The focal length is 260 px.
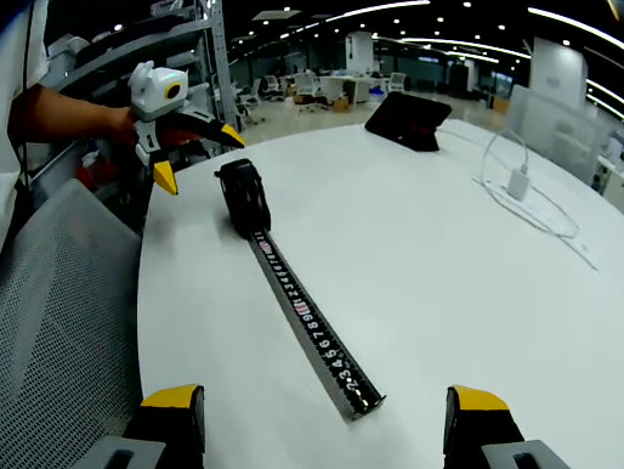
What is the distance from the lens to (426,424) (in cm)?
13.0

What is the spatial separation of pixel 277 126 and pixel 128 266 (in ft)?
10.656

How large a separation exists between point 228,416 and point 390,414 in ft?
0.385

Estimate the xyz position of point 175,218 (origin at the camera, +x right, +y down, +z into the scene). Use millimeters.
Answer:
(-219, -31, 372)

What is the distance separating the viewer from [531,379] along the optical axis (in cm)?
13.2

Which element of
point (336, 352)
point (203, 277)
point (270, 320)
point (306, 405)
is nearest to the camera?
point (306, 405)

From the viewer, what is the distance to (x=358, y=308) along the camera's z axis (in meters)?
0.217

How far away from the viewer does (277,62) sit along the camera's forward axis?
15.605 feet

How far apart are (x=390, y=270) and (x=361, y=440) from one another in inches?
6.47

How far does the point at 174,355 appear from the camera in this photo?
0.187m

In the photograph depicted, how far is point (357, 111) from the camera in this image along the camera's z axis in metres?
3.634

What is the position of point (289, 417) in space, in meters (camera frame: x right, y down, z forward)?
(-0.018, 0.127, 0.146)

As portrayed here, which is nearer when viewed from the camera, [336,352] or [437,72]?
[336,352]

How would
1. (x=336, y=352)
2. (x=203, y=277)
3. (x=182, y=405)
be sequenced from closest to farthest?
(x=182, y=405)
(x=336, y=352)
(x=203, y=277)

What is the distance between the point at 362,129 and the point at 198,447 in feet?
2.346

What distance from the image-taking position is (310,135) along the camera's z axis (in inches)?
24.63

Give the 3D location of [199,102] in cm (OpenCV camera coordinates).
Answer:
(-56.3, -67.0, 108.1)

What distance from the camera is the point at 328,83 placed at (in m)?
3.644

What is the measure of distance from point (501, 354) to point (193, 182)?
55.7 cm

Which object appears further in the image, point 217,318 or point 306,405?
point 217,318

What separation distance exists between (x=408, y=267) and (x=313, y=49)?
616.5 centimetres

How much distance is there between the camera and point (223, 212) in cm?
36.5

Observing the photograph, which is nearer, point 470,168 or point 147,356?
point 147,356
